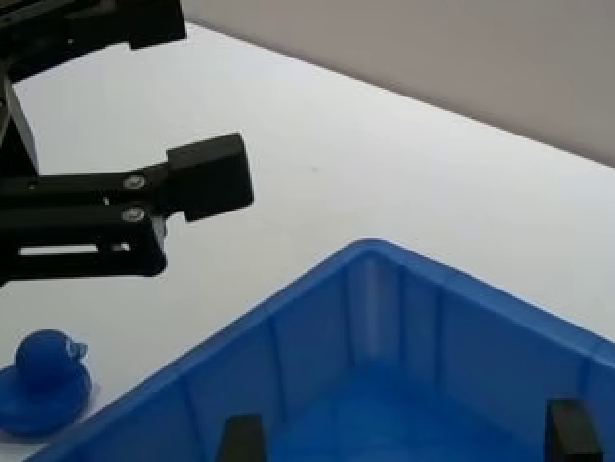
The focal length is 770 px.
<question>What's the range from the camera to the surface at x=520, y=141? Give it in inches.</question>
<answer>Roughly 22.7 inches from the viewpoint.</answer>
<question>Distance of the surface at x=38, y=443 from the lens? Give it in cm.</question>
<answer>It's about 37.7 centimetres away.</answer>
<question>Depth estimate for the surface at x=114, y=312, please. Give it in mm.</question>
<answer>About 457 millimetres.</answer>
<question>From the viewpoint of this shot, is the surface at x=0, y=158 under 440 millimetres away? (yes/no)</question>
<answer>Yes</answer>
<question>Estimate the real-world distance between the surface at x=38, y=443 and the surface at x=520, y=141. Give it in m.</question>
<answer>It's about 0.391 metres.</answer>
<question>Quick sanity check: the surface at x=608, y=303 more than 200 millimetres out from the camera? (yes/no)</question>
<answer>Yes</answer>
